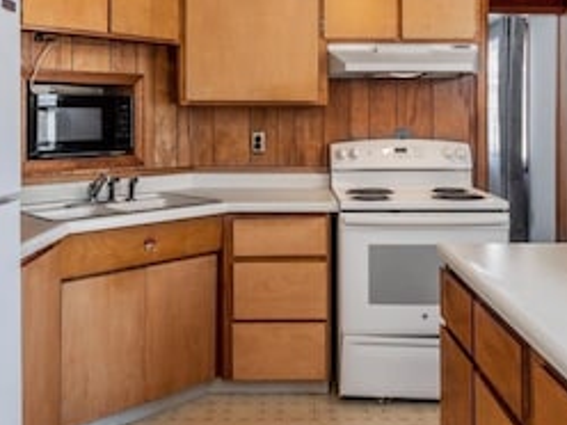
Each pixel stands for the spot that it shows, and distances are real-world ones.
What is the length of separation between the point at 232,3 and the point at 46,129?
1.03m

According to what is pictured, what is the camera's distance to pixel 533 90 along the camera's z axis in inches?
238

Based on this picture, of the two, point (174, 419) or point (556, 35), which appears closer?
point (174, 419)

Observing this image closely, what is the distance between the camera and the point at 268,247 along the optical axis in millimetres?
3314

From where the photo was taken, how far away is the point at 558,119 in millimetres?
5098

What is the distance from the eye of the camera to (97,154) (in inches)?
134

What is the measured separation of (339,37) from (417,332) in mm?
1413

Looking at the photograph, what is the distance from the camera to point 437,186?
3811 mm

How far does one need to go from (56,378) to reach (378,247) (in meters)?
1.43

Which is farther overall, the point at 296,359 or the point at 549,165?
the point at 549,165

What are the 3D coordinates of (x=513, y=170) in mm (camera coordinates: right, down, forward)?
(1939, -361, 6255)

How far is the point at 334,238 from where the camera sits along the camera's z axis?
11.1 feet

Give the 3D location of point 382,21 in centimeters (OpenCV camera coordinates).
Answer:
(47, -91, 350)

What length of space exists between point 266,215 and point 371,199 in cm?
49

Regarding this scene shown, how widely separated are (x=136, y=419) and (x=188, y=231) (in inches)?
31.4

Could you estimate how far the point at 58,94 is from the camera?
3225 millimetres

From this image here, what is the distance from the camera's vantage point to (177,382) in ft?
10.4

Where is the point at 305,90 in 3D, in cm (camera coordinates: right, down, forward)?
(10, -58, 352)

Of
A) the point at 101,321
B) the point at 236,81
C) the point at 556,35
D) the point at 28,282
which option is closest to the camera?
the point at 28,282

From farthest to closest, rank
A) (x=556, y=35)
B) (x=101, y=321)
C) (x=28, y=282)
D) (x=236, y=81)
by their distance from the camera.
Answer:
(x=556, y=35)
(x=236, y=81)
(x=101, y=321)
(x=28, y=282)

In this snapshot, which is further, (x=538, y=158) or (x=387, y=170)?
(x=538, y=158)

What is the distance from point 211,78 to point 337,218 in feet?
2.92

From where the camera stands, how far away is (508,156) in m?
6.25
